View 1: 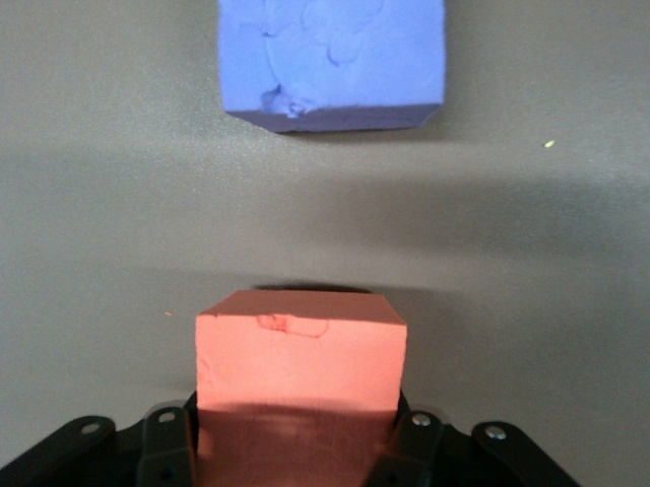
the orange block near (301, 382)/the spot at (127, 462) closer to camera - the spot at (127, 462)
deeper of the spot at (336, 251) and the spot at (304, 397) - the spot at (336, 251)
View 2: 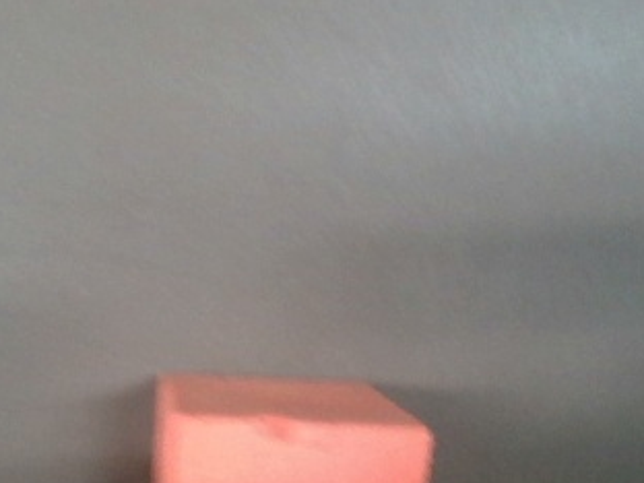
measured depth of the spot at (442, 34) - 23.7cm
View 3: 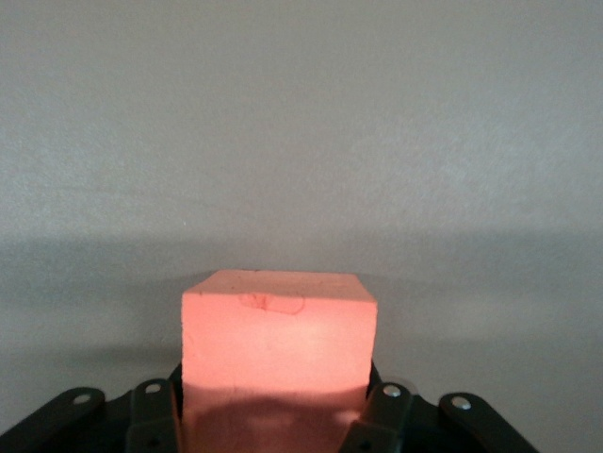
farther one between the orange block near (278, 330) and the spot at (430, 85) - the spot at (430, 85)
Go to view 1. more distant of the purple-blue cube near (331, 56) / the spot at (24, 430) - the spot at (24, 430)
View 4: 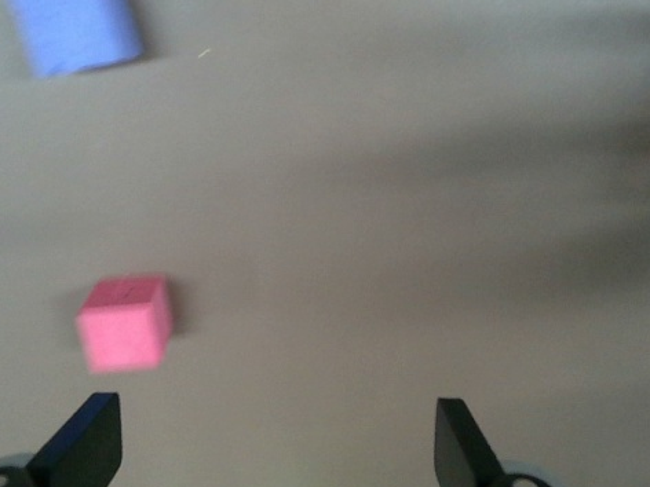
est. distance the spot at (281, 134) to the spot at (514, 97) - 20.6cm
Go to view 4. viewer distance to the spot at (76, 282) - 49.0cm
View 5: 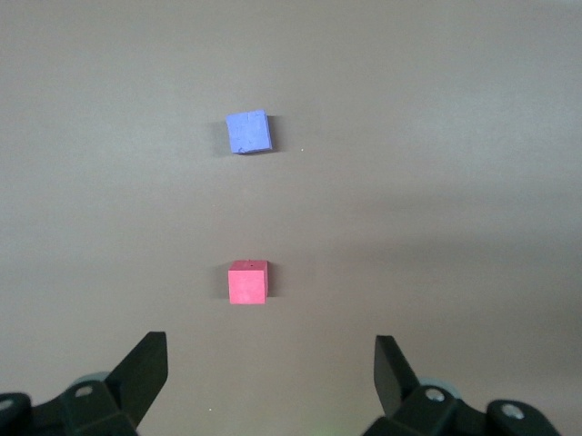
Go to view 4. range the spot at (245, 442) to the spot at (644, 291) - 45.3cm
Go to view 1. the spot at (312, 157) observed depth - 16.6cm
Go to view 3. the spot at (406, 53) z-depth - 16.3cm
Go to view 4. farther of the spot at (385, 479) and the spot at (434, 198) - the spot at (385, 479)
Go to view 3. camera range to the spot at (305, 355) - 11.7cm
